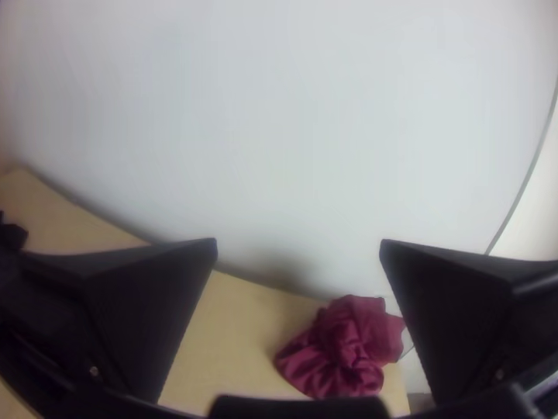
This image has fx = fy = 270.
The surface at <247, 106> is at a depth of 522 mm.
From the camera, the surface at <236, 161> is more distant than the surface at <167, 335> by 510 mm.
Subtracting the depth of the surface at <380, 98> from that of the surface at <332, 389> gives -128 mm.
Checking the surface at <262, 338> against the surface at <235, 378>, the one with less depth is the surface at <235, 378>.
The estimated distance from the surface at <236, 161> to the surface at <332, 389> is 491 mm.
